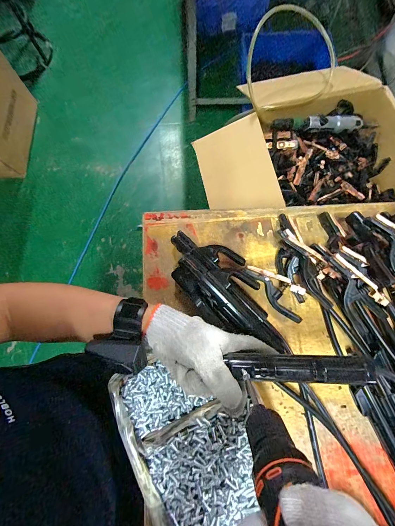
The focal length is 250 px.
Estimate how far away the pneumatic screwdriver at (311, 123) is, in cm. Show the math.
Edges: (271, 124), (364, 123)
Real size across the view ≈ 23.6 cm
Size in pixels = √((364 - 271)² + (124 - 123)²) = 93 px
Depth = focal length · real size / size in pixels = 250 · 23.6 / 93 = 63.4 cm
